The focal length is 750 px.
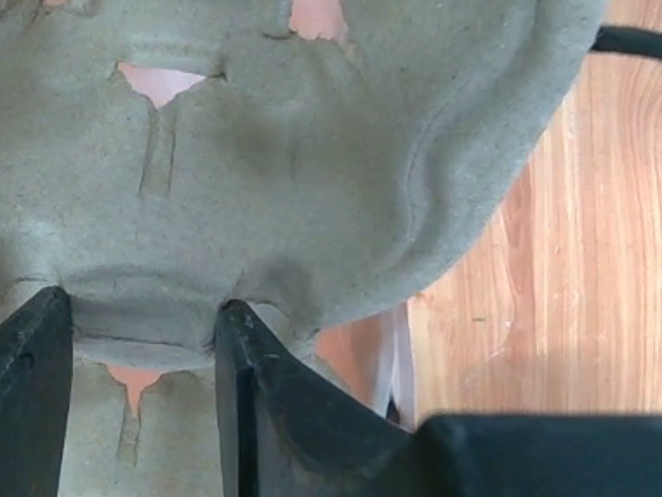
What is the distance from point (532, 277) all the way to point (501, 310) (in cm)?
2.5

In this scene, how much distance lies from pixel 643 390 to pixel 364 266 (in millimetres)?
400

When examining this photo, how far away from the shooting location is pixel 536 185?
0.440 metres

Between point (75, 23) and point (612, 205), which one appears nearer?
point (75, 23)

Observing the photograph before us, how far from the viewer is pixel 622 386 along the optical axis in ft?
1.596

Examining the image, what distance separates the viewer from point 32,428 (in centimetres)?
10.1

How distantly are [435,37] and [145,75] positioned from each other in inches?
2.50

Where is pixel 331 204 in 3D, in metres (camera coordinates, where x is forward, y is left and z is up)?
(0.140, 0.001, 0.008)

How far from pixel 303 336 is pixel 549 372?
1.177 feet

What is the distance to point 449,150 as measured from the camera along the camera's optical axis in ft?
0.392

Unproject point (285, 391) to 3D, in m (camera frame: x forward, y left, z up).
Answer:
(0.095, 0.006, -0.018)

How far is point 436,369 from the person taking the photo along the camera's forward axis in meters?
0.461

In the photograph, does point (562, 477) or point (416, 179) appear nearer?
point (562, 477)

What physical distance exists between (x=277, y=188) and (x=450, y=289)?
0.315 meters

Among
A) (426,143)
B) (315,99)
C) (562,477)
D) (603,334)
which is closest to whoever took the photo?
(562,477)

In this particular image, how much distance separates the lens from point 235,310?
0.130 metres

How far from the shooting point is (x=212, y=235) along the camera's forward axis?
0.455ft

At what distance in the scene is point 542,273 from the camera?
1.494ft

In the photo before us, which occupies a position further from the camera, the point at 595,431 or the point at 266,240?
the point at 266,240

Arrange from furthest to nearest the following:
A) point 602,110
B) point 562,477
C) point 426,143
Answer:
point 602,110, point 426,143, point 562,477

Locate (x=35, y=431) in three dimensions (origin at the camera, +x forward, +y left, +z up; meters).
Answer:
(0.104, 0.043, -0.027)

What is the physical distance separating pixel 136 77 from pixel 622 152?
0.354 metres

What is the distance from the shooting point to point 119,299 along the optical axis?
0.134m
